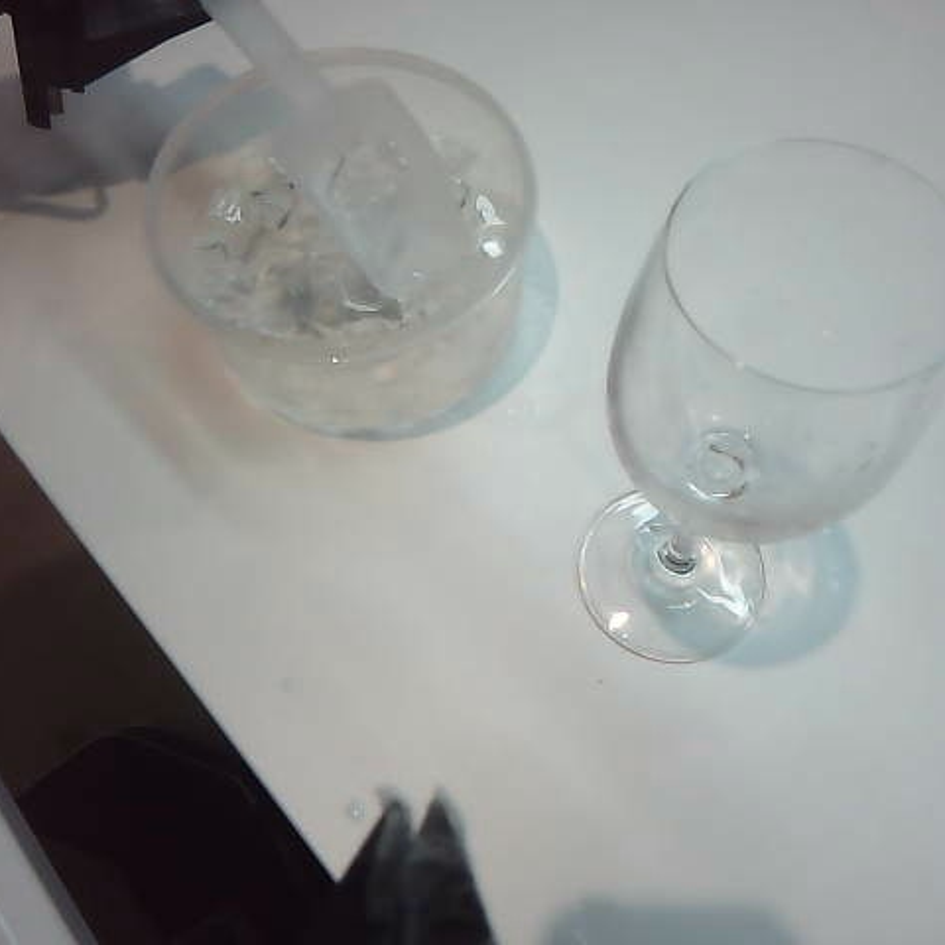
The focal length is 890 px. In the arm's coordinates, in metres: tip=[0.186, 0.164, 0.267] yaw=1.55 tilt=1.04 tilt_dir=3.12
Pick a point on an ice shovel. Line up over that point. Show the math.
Ice shovel: at (355, 170)
Spot straight below the gripper: (476, 908)
Error right in the image ~ -0.062 m
Error up in the image ~ 0.281 m
Image right, in the arm's axes = (cos(yaw), sin(yaw)) = (cos(1.55), sin(1.55)) = (0.021, 1.000)
Image up, in the arm's axes = (-sin(yaw), cos(yaw)) = (-1.000, 0.021)
Move = error right * image right + error up * image up = -0.062 * (0.021, 1.000) + 0.281 * (-1.000, 0.021) = (-0.282, -0.056) m
Goal = tip + move = (0.186, 0.164) + (-0.282, -0.056) = (-0.096, 0.108) m
Distance to move = sqrt((-0.282)**2 + (-0.056)**2) = 0.288 m
Lined up before moving (within 0.02 m)? 0.288 >= 0.02, so no
